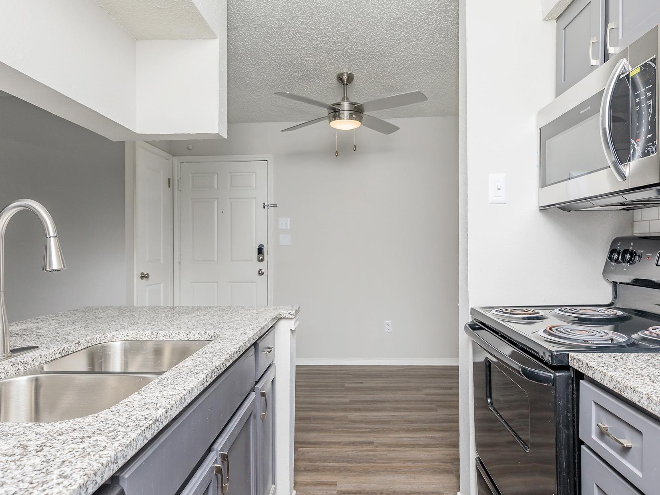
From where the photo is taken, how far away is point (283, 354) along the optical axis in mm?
1987

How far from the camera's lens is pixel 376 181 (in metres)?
4.46

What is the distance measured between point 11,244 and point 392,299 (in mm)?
3107

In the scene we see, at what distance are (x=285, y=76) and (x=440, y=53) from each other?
1.12m

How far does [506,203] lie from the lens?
186 cm

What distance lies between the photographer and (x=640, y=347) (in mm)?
1104

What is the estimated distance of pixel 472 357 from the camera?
5.94ft

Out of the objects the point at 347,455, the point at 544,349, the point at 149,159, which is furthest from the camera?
the point at 149,159

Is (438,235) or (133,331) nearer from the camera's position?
(133,331)

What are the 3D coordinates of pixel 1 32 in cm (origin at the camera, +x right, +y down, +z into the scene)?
(-90, -59, 134)

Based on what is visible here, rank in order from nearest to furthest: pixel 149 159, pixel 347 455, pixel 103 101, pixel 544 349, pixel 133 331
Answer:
pixel 544 349 → pixel 133 331 → pixel 103 101 → pixel 347 455 → pixel 149 159

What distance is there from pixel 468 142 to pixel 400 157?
2591 millimetres

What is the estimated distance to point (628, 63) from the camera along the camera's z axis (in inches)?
49.1

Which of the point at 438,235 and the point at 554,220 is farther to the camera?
the point at 438,235

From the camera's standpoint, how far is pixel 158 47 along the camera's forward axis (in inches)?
84.1

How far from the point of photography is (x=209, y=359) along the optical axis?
1.19 metres

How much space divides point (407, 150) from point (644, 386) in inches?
149

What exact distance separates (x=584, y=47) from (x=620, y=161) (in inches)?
23.5

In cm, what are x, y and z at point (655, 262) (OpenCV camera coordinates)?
(114, 5, 155)

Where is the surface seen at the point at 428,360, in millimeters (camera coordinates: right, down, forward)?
(961, 1097, 4392)

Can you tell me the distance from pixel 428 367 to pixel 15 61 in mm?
3826

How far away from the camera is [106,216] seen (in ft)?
12.3

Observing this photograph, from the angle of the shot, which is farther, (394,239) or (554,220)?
(394,239)
